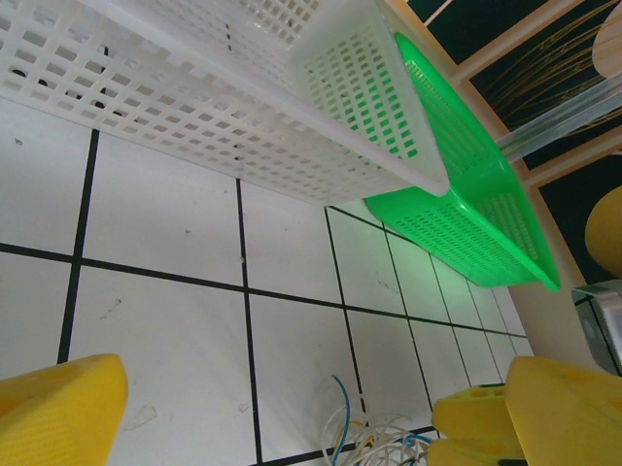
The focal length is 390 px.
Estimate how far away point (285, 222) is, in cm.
30.5
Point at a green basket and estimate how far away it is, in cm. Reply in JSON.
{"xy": [480, 228], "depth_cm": 40.6}
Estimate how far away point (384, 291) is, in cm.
37.1
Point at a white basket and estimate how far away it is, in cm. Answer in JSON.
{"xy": [236, 87], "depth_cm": 15.4}
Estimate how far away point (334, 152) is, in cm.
23.2
